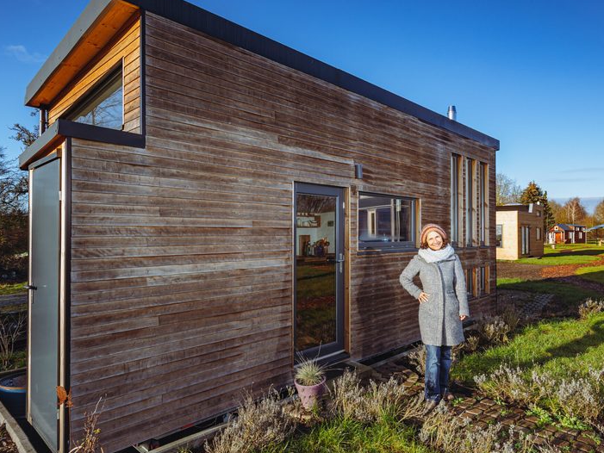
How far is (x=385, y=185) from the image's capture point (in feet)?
20.6

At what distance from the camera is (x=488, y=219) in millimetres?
9232

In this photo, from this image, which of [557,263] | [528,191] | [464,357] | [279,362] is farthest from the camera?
[528,191]

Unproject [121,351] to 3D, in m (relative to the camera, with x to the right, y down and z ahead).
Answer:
(-1.58, 1.09, 3.08)

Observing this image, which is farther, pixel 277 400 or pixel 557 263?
pixel 557 263

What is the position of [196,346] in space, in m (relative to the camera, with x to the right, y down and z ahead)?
(-1.07, 1.21, 3.61)

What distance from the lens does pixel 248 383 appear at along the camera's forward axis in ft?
13.2

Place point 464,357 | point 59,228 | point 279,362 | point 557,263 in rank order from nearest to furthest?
point 59,228, point 279,362, point 464,357, point 557,263

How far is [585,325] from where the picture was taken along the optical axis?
8072 millimetres

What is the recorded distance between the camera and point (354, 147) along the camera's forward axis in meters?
5.80

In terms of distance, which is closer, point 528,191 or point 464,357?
point 464,357

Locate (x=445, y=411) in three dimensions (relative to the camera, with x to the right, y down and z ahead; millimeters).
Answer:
(1456, 1894, 3781)

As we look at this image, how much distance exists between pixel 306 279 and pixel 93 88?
3.50m

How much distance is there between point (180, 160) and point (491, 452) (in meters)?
3.81

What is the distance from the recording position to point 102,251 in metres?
3.06

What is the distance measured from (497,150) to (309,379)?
26.7ft

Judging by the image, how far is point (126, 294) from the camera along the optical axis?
10.4 feet

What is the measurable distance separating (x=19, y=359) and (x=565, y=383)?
25.5 feet

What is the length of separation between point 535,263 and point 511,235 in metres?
3.28

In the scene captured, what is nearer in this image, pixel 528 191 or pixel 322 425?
pixel 322 425

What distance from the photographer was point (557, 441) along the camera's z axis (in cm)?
345

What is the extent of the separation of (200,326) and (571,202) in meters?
81.9

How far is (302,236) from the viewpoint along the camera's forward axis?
16.2 ft
